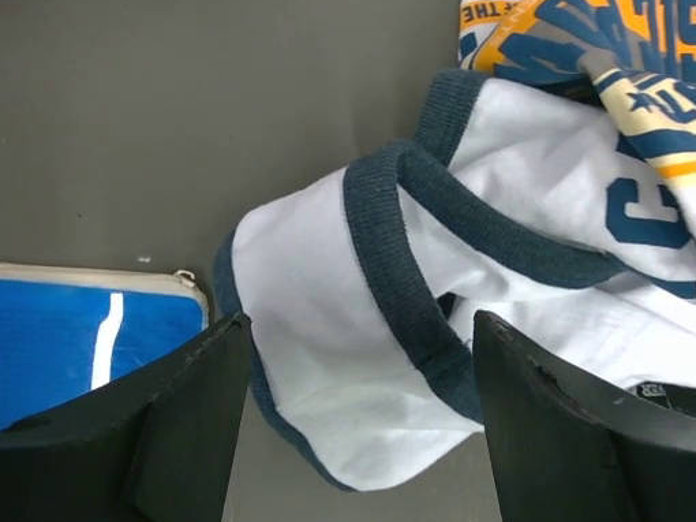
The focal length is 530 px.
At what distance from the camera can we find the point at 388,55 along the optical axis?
216 mm

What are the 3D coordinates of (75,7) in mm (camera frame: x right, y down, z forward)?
(-102, -95, 199)

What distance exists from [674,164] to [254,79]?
0.148m

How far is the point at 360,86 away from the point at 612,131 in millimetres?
99

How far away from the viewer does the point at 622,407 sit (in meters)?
0.080

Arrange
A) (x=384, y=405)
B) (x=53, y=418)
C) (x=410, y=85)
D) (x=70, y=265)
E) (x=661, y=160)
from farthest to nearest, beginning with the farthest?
1. (x=410, y=85)
2. (x=70, y=265)
3. (x=384, y=405)
4. (x=661, y=160)
5. (x=53, y=418)

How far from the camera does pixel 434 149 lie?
0.180 m

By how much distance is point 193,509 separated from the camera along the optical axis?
0.101 metres

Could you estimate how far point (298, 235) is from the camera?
0.157 metres

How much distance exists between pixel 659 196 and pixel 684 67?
0.203ft

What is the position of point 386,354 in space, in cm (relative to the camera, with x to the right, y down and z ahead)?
(1.1, 2.7, 15.2)

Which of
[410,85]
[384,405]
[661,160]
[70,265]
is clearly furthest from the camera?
[410,85]

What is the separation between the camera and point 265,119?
0.207 meters

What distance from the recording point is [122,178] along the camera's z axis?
197 millimetres

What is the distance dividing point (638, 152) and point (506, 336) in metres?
0.076

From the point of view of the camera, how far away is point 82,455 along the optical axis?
0.205ft

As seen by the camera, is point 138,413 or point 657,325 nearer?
point 138,413

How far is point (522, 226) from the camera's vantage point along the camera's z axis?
163 millimetres

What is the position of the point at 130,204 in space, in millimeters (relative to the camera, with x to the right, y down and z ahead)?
(-80, -21, 197)

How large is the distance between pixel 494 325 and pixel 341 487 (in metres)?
0.088

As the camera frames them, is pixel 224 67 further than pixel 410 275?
Yes

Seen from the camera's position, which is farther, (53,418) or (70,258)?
(70,258)

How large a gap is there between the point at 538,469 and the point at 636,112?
9.6cm
